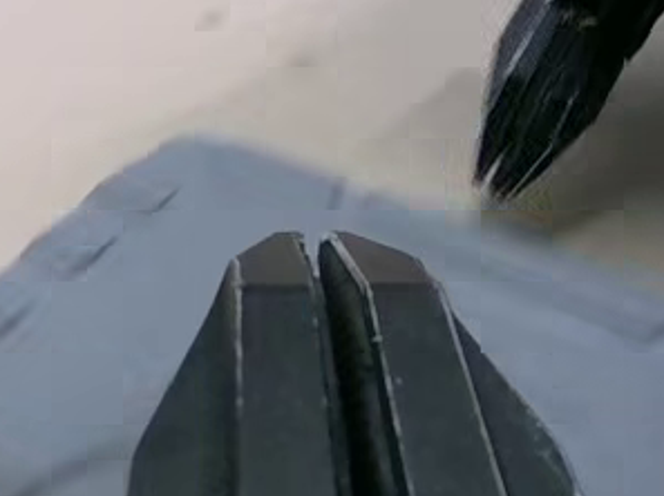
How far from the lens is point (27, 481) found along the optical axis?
0.156 meters

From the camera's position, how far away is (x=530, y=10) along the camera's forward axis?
10.73 inches

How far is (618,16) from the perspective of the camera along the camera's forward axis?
0.272m

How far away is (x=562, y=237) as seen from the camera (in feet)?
0.882

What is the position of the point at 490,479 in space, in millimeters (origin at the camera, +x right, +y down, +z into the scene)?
(11, 16, 61)

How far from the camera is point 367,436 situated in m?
0.064

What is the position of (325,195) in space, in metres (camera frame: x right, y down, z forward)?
(-0.002, -0.013, 0.227)

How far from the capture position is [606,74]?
10.71 inches

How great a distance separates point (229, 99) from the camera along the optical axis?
351 millimetres

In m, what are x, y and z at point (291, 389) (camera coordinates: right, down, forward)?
(-0.003, 0.011, 0.064)

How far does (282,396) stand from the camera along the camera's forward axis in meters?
0.064

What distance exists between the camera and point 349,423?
0.066 m
